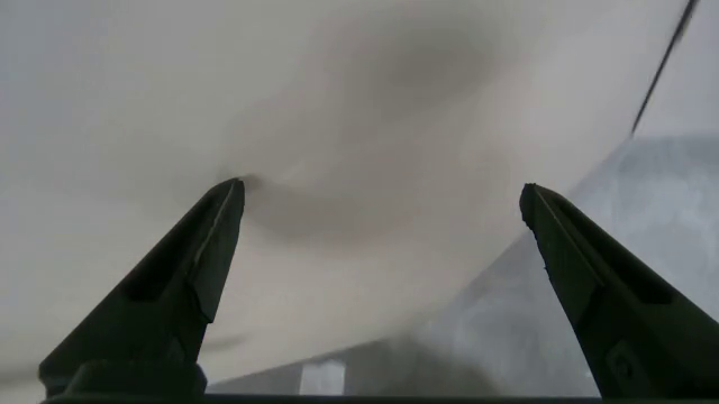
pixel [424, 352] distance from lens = 65.6 centimetres
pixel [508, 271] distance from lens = 61.4 centimetres
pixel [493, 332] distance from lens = 60.4 centimetres
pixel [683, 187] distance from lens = 52.6 centimetres
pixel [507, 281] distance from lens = 61.1 centimetres
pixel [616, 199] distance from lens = 56.5 centimetres
